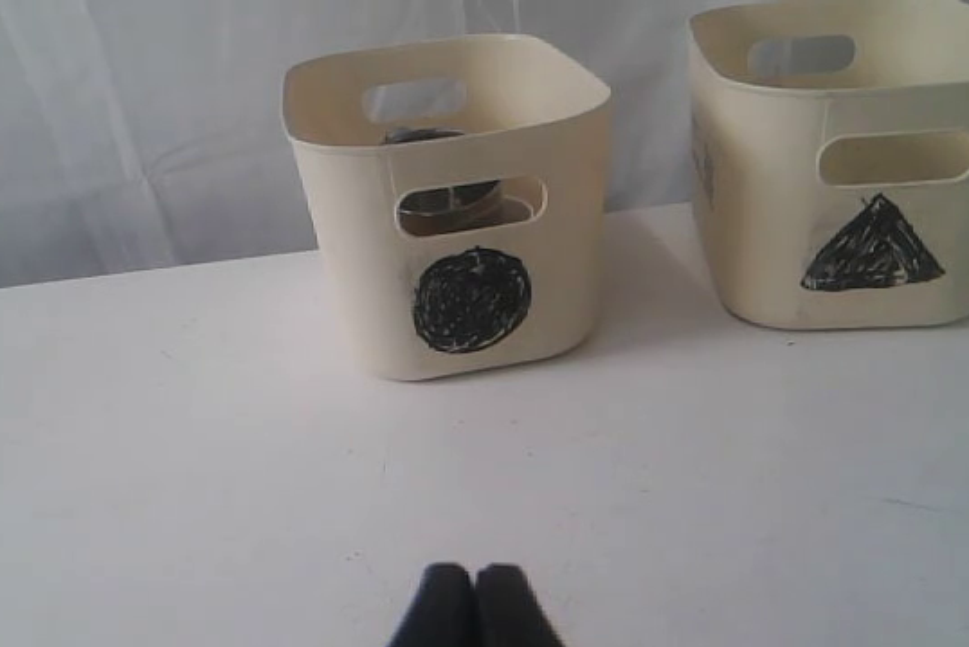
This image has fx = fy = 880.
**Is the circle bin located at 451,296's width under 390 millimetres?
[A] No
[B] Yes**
B

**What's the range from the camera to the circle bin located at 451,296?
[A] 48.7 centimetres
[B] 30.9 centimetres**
A

